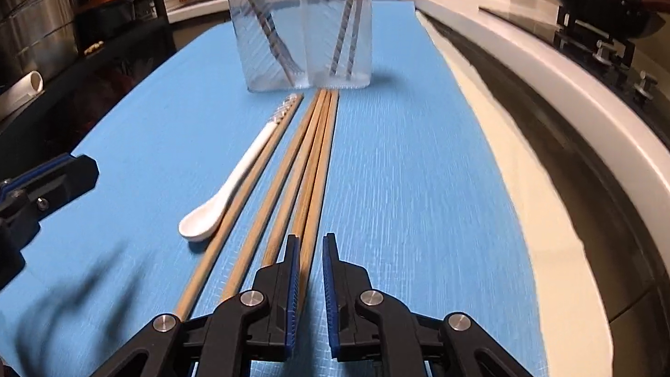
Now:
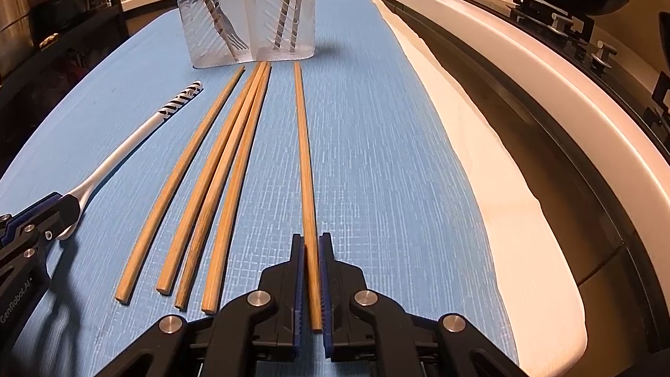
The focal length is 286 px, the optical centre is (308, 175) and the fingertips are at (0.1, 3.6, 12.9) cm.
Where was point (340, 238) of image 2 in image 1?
[402, 279]
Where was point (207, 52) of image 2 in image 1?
[263, 75]
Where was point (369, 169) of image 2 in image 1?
[430, 211]
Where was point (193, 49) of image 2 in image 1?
[248, 71]
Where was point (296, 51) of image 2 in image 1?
[353, 78]
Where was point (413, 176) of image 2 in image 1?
[471, 221]
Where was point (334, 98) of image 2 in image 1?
[393, 133]
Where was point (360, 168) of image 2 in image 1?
[421, 211]
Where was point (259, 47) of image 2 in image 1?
[315, 72]
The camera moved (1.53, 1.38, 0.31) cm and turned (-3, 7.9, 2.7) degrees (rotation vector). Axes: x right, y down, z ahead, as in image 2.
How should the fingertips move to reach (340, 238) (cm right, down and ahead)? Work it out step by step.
Match in image 1: (402, 279)
Lens distortion: too large to triangulate
Depth: about 13.4 cm
Right of the camera = (x - centre x) * depth / focal length = (340 - 308) * 13.4 / 286 = 1.5 cm
Down from the camera = (y - centre y) * depth / focal length = (238 - 175) * 13.4 / 286 = 3.0 cm
From the fingertips = (right, down, depth) - fingertips = (1.5, 3.0, 13.4) - (0.1, 3.6, 12.9) = (1.4, -0.6, 0.5) cm
Between the fingers? maybe
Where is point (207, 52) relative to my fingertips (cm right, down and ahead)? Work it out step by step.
Match in image 1: (263, 75)
Lens distortion: too large to triangulate
Depth: about 27.9 cm
Right of the camera: about -11.1 cm
Down from the camera: about -13.5 cm
From the fingertips = (right, down, depth) - fingertips = (-11.1, -13.5, 27.9) - (0.1, 3.6, 12.9) = (-11.2, -17.1, 15.0) cm
Between the fingers? no
